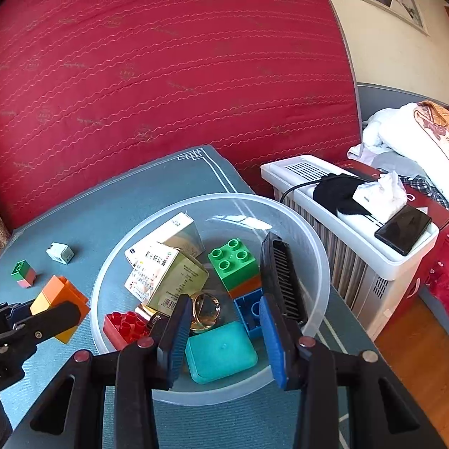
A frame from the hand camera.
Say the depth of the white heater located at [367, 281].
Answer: Depth: 0.40 m.
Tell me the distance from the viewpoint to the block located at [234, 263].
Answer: Roughly 0.17 m from the viewpoint.
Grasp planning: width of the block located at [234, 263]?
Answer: Looks like 0.03 m.
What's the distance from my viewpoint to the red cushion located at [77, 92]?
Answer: It's roughly 0.45 m from the lens.
